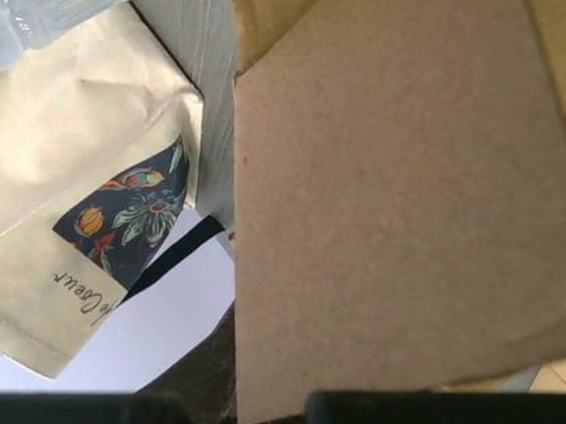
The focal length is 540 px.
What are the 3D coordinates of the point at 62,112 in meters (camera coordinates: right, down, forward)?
(-0.168, -0.076, 0.407)

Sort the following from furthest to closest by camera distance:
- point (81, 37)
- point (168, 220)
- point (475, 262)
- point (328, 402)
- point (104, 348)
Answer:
1. point (104, 348)
2. point (168, 220)
3. point (81, 37)
4. point (475, 262)
5. point (328, 402)

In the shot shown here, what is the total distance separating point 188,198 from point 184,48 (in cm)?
31.4

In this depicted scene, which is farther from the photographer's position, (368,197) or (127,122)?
(127,122)

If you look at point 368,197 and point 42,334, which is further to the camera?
point 42,334

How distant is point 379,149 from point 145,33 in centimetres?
37.1

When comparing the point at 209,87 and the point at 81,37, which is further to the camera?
the point at 81,37

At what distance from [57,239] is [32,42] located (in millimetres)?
189

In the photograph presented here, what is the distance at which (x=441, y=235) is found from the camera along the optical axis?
0.208 feet

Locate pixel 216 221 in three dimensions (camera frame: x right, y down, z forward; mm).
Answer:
(-81, 12, 648)

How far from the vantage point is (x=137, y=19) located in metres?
0.405

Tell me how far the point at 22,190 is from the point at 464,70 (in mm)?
405

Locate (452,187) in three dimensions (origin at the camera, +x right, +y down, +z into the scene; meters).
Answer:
(0.020, -0.003, 0.063)

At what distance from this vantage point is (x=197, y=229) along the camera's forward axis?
64.0 cm

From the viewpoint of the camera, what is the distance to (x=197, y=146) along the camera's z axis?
495mm

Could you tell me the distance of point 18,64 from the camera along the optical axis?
16.65 inches

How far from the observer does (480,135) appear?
2.44 inches

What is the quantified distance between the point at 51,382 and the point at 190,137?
1.470ft

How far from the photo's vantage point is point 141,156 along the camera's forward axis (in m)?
0.434

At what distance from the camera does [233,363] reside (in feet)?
0.299

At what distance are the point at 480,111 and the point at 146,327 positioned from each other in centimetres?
74.1

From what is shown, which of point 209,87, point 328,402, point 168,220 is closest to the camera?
point 328,402

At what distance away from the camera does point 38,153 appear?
0.407 m
